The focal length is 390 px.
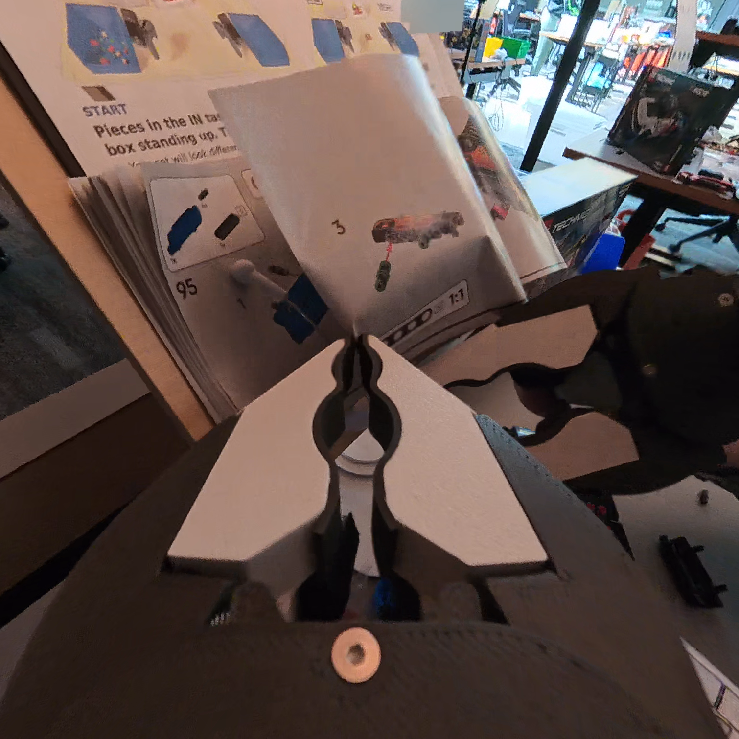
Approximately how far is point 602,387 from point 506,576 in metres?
0.158

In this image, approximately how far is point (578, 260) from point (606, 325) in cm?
44.0

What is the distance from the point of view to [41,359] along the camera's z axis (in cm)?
134.5

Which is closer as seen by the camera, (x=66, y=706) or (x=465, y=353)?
(x=66, y=706)

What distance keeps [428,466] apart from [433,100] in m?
0.162

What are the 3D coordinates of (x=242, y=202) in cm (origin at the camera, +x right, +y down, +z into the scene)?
(-5.4, -7.0, 16.6)

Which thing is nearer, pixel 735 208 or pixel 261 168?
pixel 261 168

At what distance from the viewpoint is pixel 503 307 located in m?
0.190

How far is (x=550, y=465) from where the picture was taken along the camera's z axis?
0.170 m

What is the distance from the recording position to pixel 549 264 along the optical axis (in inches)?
10.32

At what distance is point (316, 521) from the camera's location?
0.226 ft

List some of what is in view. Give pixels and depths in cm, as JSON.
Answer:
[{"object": "printed sheet", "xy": [194, 13], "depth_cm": 18.1}, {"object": "instruction booklet", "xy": [204, 267], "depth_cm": 15.4}]

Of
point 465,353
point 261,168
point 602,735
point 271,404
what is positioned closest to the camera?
point 602,735

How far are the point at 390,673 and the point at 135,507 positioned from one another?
0.053 m

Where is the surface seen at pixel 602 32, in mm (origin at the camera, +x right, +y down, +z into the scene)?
(2693, -3901, 4790)

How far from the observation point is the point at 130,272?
14.5cm

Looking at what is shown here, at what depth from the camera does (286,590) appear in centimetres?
7.0

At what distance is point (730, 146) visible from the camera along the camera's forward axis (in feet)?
6.476
